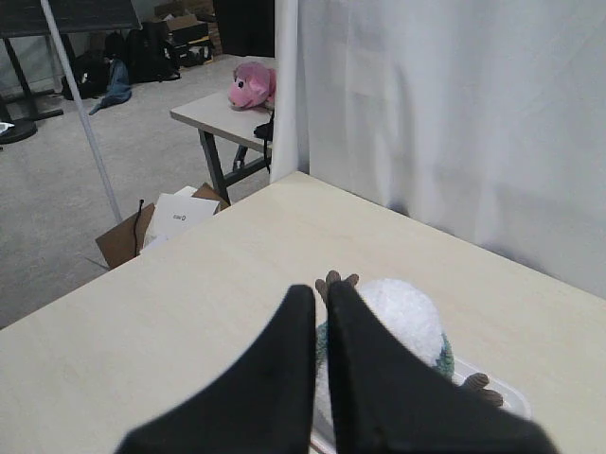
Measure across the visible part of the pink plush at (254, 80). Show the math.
Real span ≈ 11.9 cm
Edges: (249, 107), (258, 62)
Span in the image = sqrt((258 - 249)^2 + (107 - 62)^2) = 46 px
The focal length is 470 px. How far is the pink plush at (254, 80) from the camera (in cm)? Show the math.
Depth = focal length * real span / span in the image = 470 * 11.9 / 46 = 121.6 cm
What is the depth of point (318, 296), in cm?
69.0
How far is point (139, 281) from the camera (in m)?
0.743
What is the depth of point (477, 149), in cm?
68.8
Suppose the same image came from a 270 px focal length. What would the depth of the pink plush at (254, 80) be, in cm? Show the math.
Depth = focal length * real span / span in the image = 270 * 11.9 / 46 = 69.8 cm
